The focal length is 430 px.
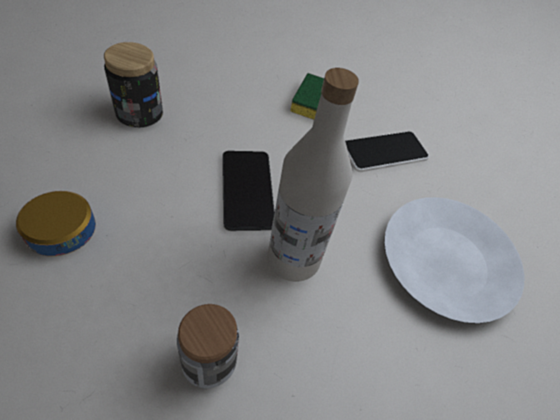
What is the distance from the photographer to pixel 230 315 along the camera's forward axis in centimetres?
44.3

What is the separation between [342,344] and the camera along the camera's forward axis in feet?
1.760

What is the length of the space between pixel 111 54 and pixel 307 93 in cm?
32.8

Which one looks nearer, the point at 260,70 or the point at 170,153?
the point at 170,153

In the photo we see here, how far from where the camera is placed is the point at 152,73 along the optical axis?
66.1cm

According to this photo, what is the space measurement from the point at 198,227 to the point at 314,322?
0.694ft

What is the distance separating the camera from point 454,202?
671mm

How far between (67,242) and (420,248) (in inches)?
18.91

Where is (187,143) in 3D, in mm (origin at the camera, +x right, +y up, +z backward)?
(-149, 108, -715)

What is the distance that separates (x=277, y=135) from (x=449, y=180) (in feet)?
1.021

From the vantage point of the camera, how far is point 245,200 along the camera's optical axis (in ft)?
2.123

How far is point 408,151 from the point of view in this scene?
2.477ft

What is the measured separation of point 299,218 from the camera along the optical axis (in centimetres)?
47.2

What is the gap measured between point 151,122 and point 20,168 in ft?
0.644

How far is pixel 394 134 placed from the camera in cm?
77.8

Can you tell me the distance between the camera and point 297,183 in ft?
1.434

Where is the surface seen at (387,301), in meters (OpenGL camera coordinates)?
(0.148, -0.125, -0.580)

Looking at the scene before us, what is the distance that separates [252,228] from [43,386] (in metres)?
0.301

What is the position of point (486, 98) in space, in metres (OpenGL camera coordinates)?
(0.445, 0.240, -0.897)
